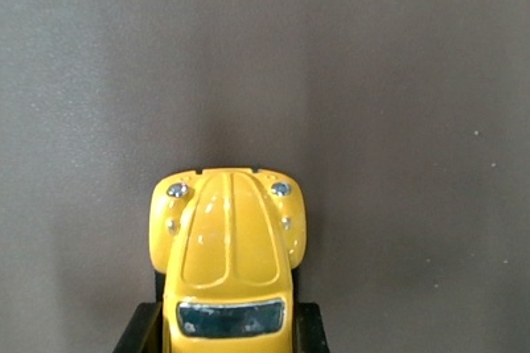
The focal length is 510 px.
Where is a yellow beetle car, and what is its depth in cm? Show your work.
Pixel: (226, 226)
Edge pixels: (163, 308), (292, 308)
Size in pixels = 292 − 163 = 129 px
Real size ≈ 3.5 cm
Depth = focal length × real size ÷ size in pixels = 510 × 3.5 ÷ 129 = 13.8 cm
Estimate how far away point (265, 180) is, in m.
0.15
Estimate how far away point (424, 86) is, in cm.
17.2
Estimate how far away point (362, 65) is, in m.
0.17
